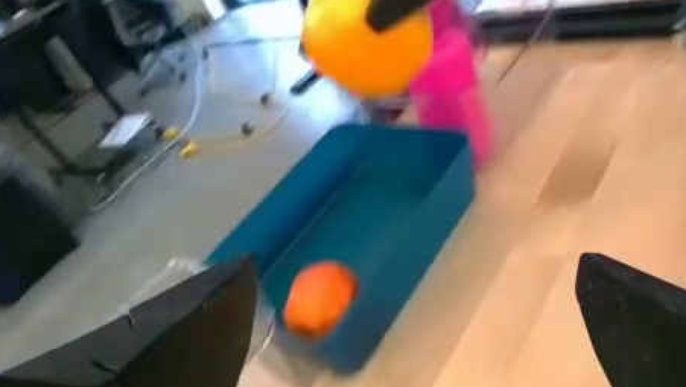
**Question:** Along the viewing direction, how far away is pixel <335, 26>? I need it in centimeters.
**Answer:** Roughly 24.7 cm

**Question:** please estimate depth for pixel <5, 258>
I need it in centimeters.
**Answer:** Roughly 236.4 cm

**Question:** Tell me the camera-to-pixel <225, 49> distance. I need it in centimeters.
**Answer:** Roughly 406.7 cm

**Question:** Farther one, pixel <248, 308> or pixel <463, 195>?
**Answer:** Pixel <463, 195>

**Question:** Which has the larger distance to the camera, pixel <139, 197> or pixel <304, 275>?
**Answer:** Pixel <139, 197>

